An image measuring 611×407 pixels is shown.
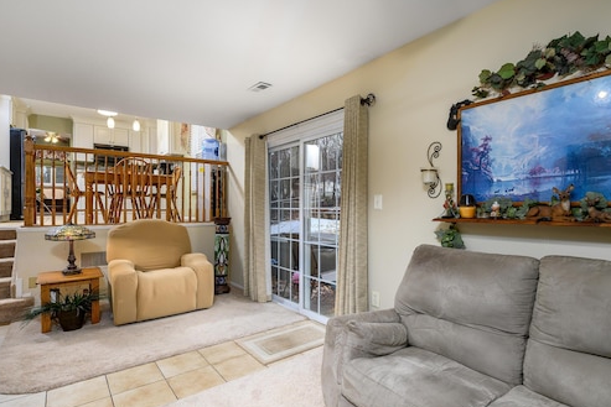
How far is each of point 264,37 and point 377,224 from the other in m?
1.76

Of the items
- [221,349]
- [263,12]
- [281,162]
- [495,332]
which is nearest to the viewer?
[495,332]

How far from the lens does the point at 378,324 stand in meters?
1.81

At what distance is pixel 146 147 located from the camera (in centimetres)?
956

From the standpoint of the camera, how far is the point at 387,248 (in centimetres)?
267

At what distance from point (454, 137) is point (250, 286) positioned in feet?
10.3

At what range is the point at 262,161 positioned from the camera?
4.24 meters

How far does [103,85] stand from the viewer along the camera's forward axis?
134 inches

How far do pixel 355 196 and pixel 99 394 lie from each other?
239 centimetres

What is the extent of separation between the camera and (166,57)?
9.12 ft

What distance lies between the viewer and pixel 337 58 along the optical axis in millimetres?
2796

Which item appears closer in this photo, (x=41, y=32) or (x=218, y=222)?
(x=41, y=32)

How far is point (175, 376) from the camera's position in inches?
90.5

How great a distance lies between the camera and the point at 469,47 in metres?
2.18

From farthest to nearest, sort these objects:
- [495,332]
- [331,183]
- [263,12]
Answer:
[331,183] → [263,12] → [495,332]

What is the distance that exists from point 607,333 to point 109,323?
398cm

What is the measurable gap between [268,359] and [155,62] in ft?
9.17

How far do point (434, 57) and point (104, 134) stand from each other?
31.0ft

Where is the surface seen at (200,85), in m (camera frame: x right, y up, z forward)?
(-1.13, 1.25, 3.40)

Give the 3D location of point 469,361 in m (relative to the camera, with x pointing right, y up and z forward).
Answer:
(0.86, -0.84, 1.63)

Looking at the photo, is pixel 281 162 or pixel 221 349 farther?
pixel 281 162

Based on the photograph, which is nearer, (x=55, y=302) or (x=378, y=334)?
(x=378, y=334)

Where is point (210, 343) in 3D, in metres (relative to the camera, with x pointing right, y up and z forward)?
(-0.88, -1.30, 2.86)
